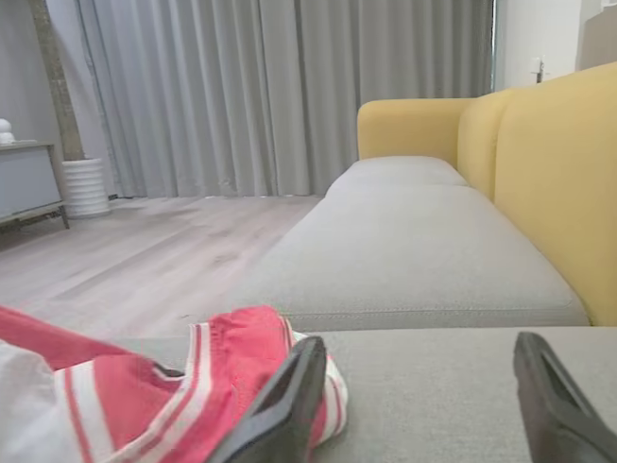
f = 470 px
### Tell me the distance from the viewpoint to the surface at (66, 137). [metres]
around 3.500 metres

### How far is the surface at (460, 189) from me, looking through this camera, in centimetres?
around 149.9 centimetres

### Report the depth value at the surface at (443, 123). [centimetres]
around 277.2 centimetres

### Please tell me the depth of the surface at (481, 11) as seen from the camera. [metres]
around 3.447 metres

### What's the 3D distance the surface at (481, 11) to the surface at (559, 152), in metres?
around 3.057 metres

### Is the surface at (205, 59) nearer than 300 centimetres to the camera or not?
no

